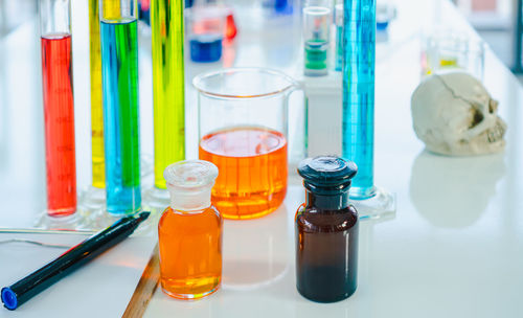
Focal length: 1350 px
which one closer to camera, the dark brown bottle at (326,231) or the glass laboratory flask?
Answer:
the dark brown bottle
Along the viewing direction, how far away is point (210,47)? No need to be exact. Spell it out.
Answer:
one hundred forty-eight centimetres
depth from camera for the human skull model
No need to be exact. Spell it out.
Answer:
one hundred eighteen centimetres
What's the distance from my viewpoint to point (324,110)? No need to be exact. Spell it out.
Answer:
one hundred fourteen centimetres
In the actual world, the dark brown bottle at (326,231) is how far from the human skull model at (457,116)? No need to be exact. Spell it out.
Answer:
twenty-eight centimetres
Tell me the distance from the viewpoint to point (350,105). No need to be exact. Spell it out.
Answer:
one hundred eight centimetres
What's the distance from my viewpoint to point (14,232)? No need to be exact. Spell it out.
Answer:
one hundred five centimetres
